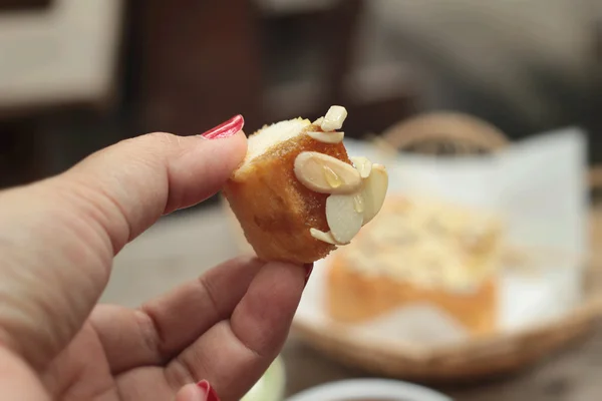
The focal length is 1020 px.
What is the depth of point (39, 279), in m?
0.269
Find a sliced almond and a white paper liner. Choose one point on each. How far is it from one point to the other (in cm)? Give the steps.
Sliced almond: pixel (326, 173), depth ≈ 29.7 cm
White paper liner: pixel (526, 214), depth ≈ 60.8 cm
Difference across the image ≈ 12.8 cm
Depth difference = 60.8 - 29.7 = 31.1 cm
Distance = √(difference across the image² + depth difference²) = √(12.8² + 31.1²) = 33.6 cm
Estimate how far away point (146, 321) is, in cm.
34.4
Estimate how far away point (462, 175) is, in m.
0.623
